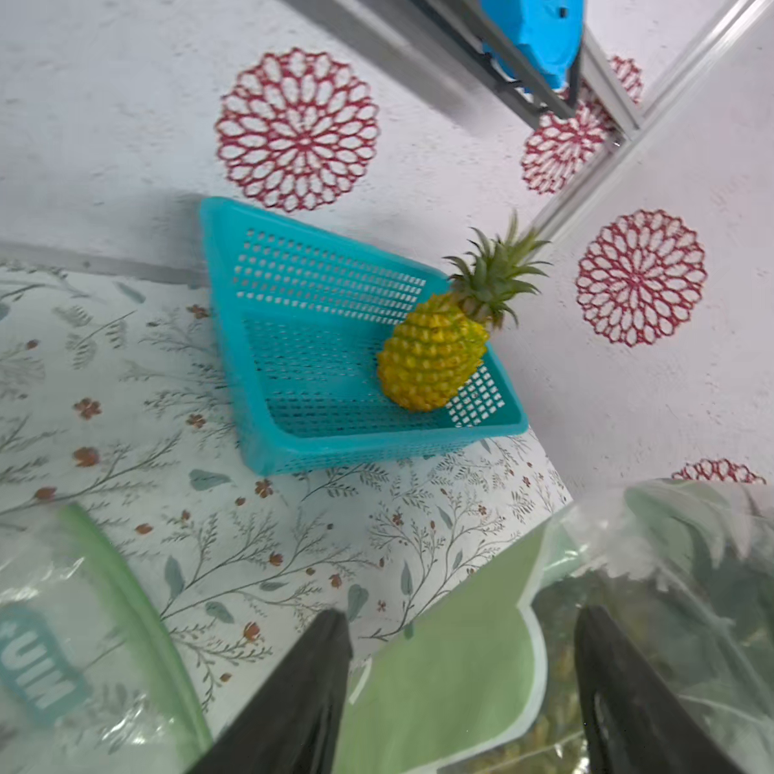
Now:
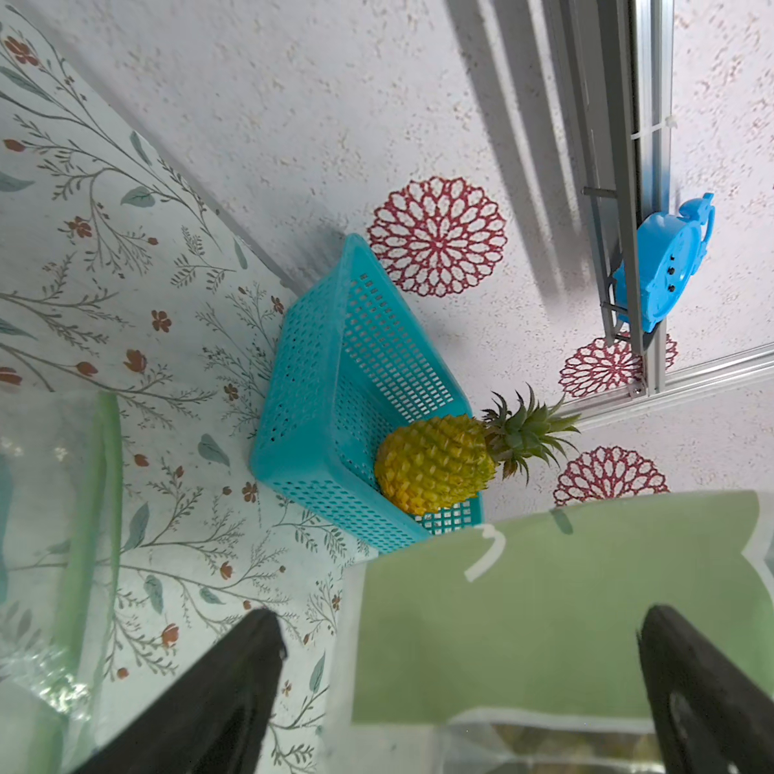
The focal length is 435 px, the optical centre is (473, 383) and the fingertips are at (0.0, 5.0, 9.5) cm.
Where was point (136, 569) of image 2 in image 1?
[192, 606]
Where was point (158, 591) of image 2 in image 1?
[221, 609]
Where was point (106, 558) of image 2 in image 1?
[154, 623]
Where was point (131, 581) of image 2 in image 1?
[193, 616]
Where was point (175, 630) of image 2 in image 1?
[254, 625]
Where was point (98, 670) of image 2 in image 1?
[200, 694]
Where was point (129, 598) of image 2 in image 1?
[199, 628]
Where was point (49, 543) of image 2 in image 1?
[103, 634]
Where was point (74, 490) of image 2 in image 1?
[96, 589]
